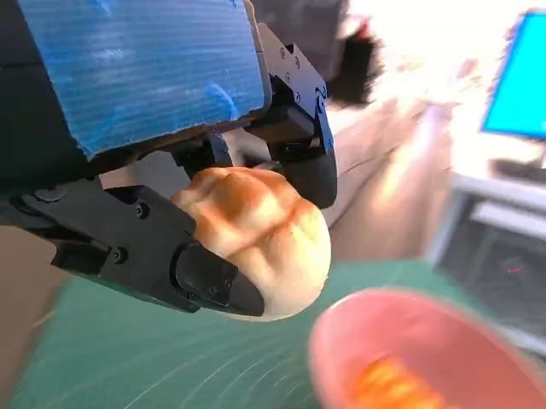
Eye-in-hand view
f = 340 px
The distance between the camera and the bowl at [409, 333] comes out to 33.3 centimeters.
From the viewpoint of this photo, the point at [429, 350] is 32.7 centimeters away.
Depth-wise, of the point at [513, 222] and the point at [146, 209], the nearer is the point at [146, 209].
